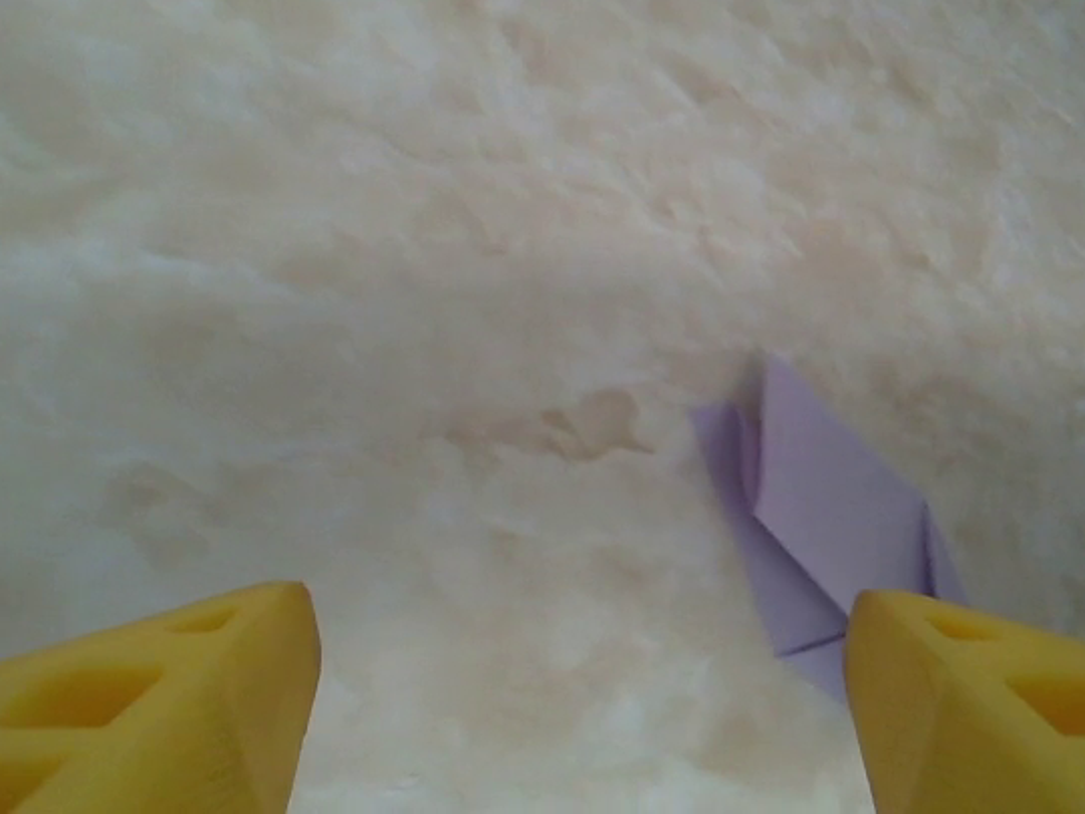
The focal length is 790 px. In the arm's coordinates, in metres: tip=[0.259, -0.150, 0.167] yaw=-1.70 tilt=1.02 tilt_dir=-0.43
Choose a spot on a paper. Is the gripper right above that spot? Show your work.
Paper: at (826, 523)
Spot straight below the gripper: (335, 705)
Offset right in the picture ≈ 0.179 m
Offset up in the picture ≈ 0.072 m
Picture right, in the arm's axes = (cos(yaw), sin(yaw)) = (cos(-1.70), sin(-1.70)) = (-0.129, -0.992)
Picture up, in the arm's axes = (-sin(yaw), cos(yaw)) = (0.992, -0.129)
Move = offset right · picture right + offset up · picture up = 0.179 · (-0.129, -0.992) + 0.072 · (0.992, -0.129) = (0.048, -0.187) m
Goal = tip + move = (0.259, -0.150) + (0.048, -0.187) = (0.307, -0.337) m
Length of the move = √(0.048² + (-0.187)²) = 0.193 m
Lined up (within 0.02 m)? 0.193 ≥ 0.02, so no
